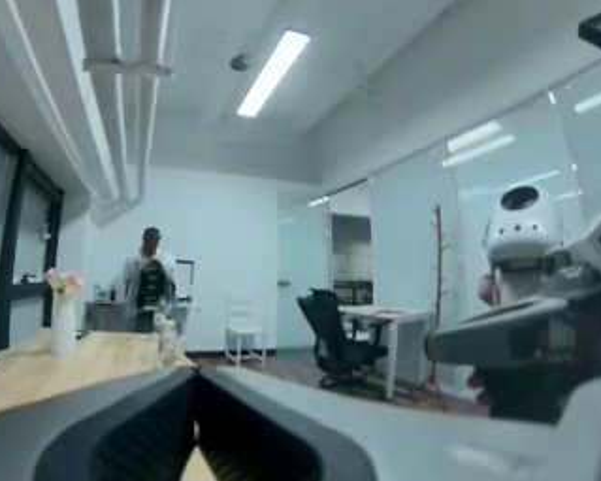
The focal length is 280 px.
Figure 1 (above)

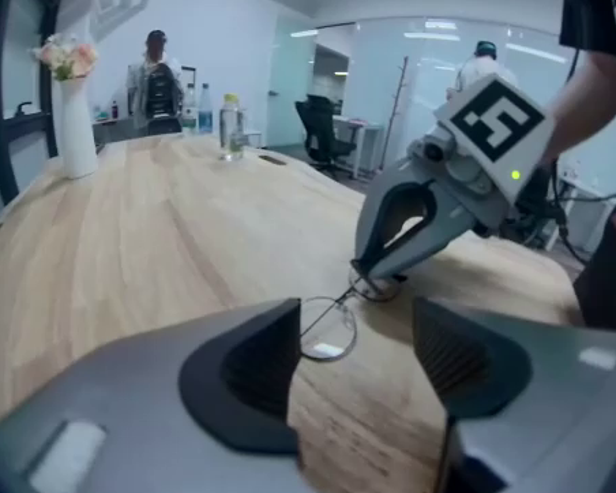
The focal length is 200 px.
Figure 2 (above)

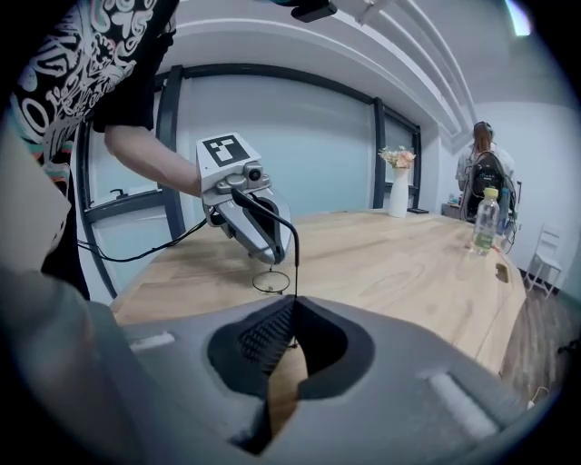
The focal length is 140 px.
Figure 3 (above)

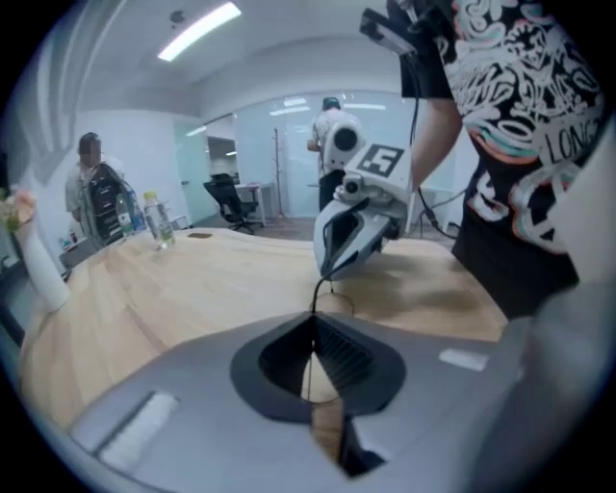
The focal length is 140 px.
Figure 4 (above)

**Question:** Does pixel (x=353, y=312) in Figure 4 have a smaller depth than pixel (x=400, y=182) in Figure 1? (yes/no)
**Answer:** Yes.

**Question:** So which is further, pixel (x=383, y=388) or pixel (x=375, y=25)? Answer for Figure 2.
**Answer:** Pixel (x=375, y=25).

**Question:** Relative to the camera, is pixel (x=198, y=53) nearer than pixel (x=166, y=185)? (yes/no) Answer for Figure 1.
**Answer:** Yes.

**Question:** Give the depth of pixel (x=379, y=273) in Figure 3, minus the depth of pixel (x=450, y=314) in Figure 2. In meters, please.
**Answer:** 0.13 m.

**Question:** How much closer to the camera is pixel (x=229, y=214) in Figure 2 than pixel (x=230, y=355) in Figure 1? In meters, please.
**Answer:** 3.42 m.

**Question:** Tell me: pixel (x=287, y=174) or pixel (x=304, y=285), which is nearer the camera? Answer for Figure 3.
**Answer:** Pixel (x=304, y=285).

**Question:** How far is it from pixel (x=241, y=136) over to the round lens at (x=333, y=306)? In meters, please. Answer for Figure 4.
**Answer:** Around 3.76 m.

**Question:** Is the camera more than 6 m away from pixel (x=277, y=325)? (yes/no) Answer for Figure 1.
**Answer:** No.

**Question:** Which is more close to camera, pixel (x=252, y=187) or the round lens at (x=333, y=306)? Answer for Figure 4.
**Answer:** The round lens at (x=333, y=306).

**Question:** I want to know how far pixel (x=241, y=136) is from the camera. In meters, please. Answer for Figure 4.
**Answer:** Around 2.59 m.

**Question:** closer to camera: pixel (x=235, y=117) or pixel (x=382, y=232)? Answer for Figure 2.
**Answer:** Pixel (x=382, y=232).

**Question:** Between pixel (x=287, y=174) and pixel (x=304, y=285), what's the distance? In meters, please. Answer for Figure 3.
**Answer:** Around 0.94 m.

